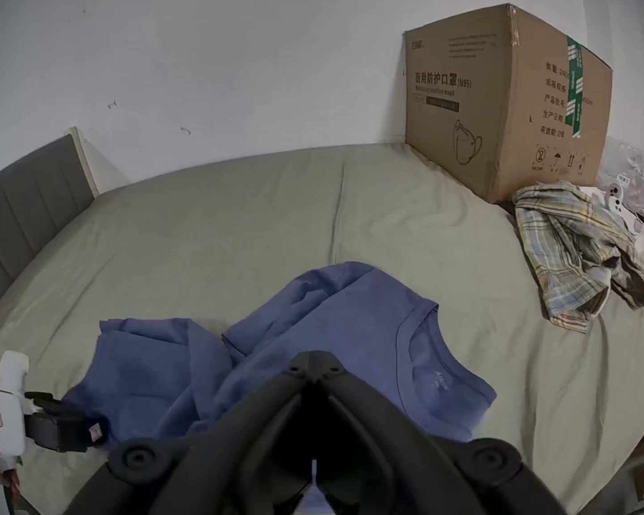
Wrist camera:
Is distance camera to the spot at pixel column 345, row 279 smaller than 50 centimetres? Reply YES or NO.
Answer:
YES.
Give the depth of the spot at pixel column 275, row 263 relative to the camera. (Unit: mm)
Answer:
The camera is 402 millimetres from the spot at pixel column 275, row 263.
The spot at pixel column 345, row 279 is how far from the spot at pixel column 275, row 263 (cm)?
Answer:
My estimate is 12.9 centimetres.
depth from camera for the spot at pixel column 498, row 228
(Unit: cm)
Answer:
About 44.4 centimetres from the camera.
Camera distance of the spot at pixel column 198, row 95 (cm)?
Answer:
It's about 79.0 centimetres away.
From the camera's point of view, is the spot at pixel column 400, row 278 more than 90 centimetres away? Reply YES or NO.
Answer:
NO.
